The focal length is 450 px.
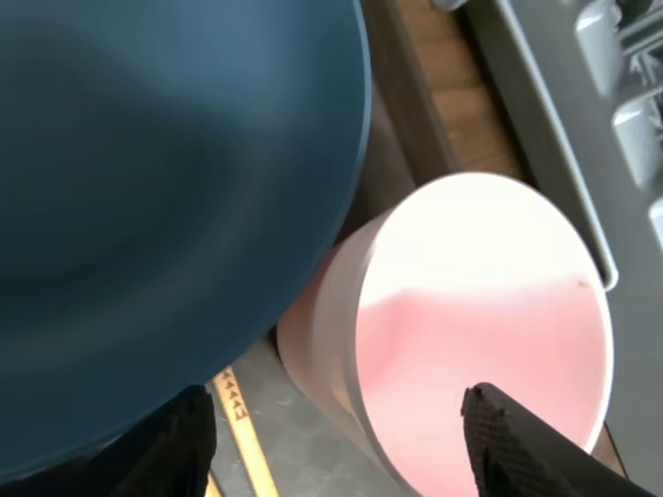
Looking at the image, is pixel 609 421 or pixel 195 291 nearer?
pixel 195 291

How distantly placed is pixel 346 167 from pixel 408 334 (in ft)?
0.241

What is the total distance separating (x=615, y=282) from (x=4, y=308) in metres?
0.226

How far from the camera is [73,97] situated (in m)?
0.148

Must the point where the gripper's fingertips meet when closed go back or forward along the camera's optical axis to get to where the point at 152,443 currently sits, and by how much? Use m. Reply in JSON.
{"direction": "back", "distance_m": 0.028}

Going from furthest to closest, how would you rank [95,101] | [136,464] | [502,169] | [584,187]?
[502,169] > [584,187] > [95,101] > [136,464]

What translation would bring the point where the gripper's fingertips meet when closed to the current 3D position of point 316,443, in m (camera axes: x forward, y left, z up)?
(0.070, 0.005, -0.038)

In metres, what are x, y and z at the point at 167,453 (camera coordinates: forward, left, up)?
(0.071, 0.026, -0.033)

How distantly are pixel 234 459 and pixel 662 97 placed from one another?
202 millimetres

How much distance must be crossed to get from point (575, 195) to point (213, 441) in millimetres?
178

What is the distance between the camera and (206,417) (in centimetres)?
9.1

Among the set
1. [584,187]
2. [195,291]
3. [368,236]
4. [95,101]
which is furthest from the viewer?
[584,187]

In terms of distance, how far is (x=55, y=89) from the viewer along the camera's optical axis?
0.479 feet

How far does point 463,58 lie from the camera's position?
22.0cm

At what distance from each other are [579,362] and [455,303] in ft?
0.138

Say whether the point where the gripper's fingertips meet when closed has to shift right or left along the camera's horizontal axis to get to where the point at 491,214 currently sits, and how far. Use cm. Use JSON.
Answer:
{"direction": "right", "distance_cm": 4.0}

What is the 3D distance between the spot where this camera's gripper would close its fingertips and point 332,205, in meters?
0.050

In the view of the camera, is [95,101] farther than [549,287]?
Yes

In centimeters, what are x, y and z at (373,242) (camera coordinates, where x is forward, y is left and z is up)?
(9.2, -0.9, 0.1)

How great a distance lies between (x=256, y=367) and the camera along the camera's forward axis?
161 millimetres

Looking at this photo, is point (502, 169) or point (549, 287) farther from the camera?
point (502, 169)

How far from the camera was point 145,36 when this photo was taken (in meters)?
0.155

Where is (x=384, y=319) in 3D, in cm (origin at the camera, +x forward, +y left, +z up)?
(16.6, -2.0, -2.6)

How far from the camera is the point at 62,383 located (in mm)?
103

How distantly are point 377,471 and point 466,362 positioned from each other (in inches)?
2.60

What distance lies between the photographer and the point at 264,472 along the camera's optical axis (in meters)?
0.154

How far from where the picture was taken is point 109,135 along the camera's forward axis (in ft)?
0.494
